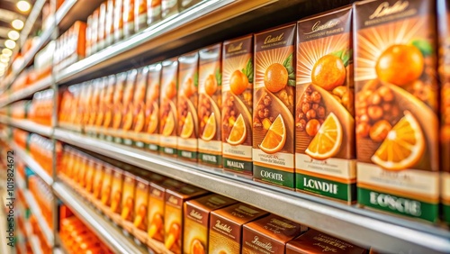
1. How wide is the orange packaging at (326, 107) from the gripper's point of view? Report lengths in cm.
6 cm.
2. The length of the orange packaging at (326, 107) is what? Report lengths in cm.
20 cm.
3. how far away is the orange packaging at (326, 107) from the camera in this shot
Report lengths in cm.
34 cm.
